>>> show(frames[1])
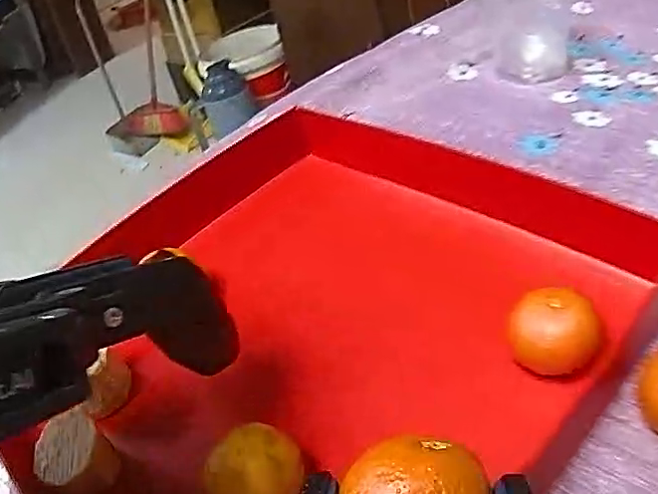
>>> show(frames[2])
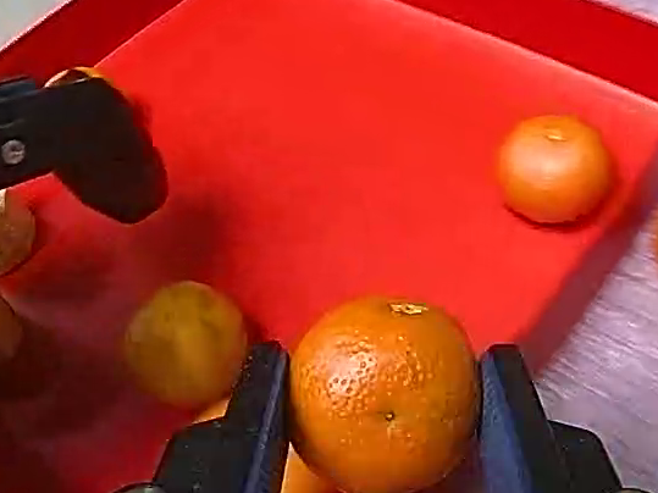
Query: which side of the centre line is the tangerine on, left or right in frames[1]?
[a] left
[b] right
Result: [b]
